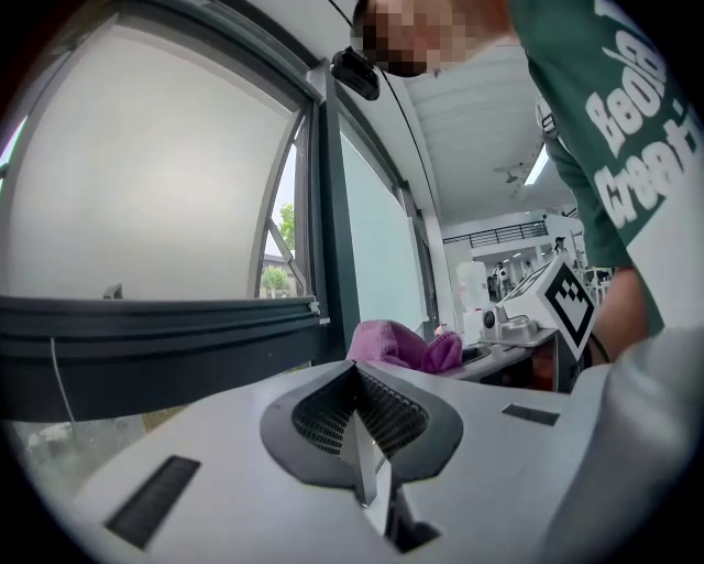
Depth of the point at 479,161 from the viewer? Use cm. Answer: That's 182.0 cm.
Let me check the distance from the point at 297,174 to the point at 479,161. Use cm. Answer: Straight line: 293.4 cm.
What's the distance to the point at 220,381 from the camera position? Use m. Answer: 0.165 m or so.
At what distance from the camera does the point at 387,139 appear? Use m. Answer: About 1.338 m.
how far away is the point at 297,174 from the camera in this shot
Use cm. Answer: 38.7 cm, roughly.
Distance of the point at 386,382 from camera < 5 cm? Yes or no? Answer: no
